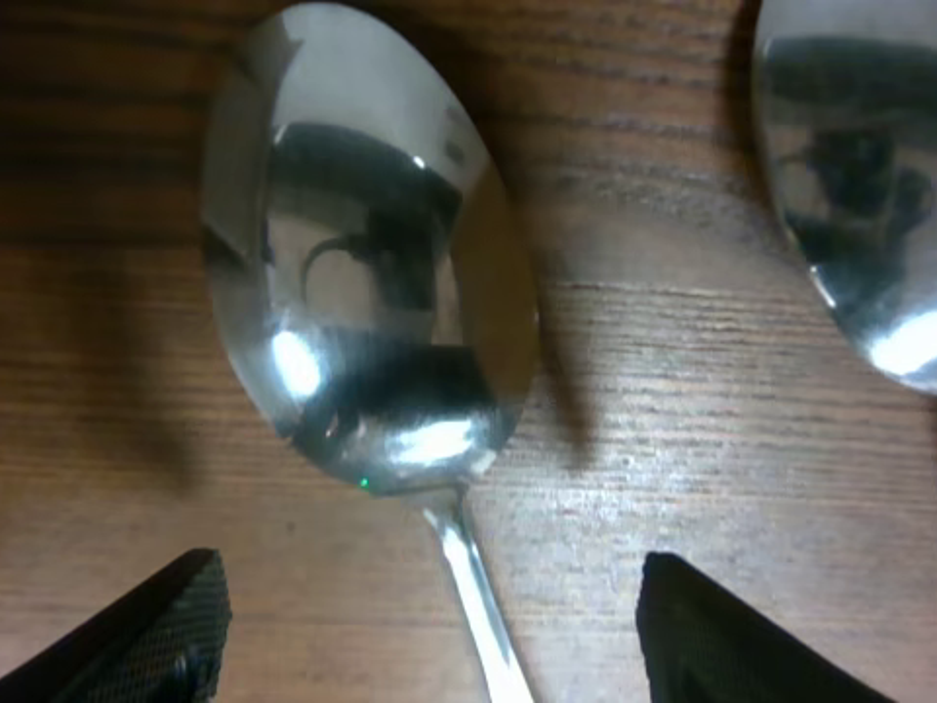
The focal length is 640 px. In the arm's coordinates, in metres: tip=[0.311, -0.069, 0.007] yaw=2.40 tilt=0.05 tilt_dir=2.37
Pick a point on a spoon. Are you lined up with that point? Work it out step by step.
Spoon: pixel (373, 286)
Where the gripper would land: (419, 500)
Error right in the image ~ -0.006 m
Error up in the image ~ 0.046 m
Image right, in the arm's axes = (cos(yaw), sin(yaw)) = (cos(2.40), sin(2.40)) = (-0.737, 0.675)
Image up, in the arm's axes = (-sin(yaw), cos(yaw)) = (-0.675, -0.737)
Move = error right * image right + error up * image up = -0.006 * (-0.737, 0.675) + 0.046 * (-0.675, -0.737) = (-0.027, -0.038) m
Goal = tip + move = (0.311, -0.069) + (-0.027, -0.038) = (0.284, -0.107) m
Distance to move = sqrt((-0.027)**2 + (-0.038)**2) = 0.047 m
Lined up (within 0.02 m)? 0.047 >= 0.02, so no
